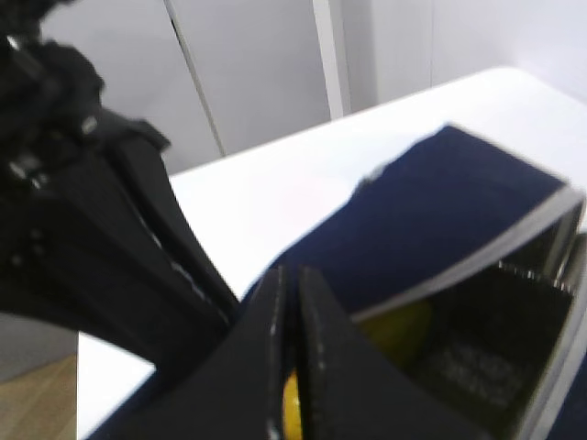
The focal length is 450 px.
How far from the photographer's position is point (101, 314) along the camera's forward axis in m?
0.136

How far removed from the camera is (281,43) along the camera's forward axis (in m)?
0.980

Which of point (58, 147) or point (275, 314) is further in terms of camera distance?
point (58, 147)

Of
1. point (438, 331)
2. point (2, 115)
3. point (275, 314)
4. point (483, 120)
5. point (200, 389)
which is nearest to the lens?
point (200, 389)

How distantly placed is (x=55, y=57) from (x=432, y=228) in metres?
0.129

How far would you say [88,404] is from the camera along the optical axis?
360 millimetres

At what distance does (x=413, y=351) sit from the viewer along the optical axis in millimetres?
323

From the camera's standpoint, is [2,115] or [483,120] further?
[483,120]

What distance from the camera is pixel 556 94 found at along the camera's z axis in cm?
58.5

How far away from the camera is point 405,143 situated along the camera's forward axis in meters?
0.563

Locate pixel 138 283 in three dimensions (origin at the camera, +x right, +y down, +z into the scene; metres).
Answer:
(-0.046, 0.024, 0.133)

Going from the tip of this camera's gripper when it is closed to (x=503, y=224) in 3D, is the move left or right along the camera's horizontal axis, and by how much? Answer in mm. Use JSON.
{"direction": "right", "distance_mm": 70}

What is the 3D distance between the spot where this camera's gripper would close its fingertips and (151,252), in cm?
4.5

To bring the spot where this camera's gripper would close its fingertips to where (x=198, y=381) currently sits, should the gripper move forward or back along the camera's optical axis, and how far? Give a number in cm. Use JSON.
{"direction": "back", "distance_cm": 5.2}

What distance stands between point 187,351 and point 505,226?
0.363ft

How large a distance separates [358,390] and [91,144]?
0.109m

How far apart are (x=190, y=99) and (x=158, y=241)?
811 mm

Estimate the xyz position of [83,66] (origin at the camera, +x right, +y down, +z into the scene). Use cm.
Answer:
(-6.5, -4.2, 13.9)

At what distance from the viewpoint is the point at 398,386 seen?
0.068 meters

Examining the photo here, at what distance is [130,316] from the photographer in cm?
13.6

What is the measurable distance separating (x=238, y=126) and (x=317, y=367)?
972 mm

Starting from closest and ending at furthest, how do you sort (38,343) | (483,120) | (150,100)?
(483,120) → (150,100) → (38,343)

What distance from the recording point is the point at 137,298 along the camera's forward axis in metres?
0.134

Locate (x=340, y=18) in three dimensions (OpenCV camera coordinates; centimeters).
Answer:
(10.9, -44.6, 109.2)

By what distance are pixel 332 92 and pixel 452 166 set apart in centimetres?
106.0

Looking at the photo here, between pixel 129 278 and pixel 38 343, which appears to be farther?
pixel 38 343

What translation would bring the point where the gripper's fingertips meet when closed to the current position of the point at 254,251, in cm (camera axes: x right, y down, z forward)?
(-4.2, 2.5, 34.7)
